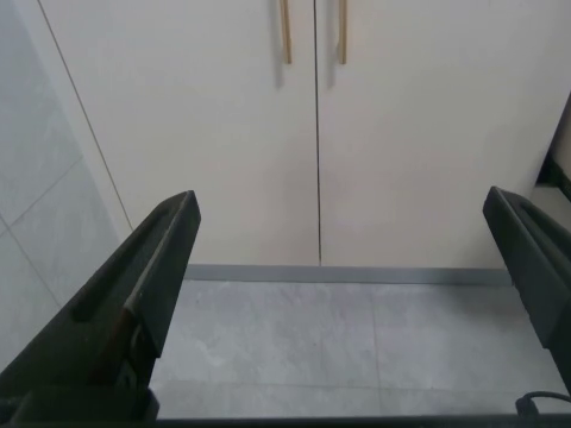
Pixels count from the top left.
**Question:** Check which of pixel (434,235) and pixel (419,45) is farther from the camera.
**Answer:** pixel (434,235)

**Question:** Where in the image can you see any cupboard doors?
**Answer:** (317,120)

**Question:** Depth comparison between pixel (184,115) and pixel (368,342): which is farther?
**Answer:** pixel (368,342)

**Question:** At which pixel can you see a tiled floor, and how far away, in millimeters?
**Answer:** (330,339), 836 mm

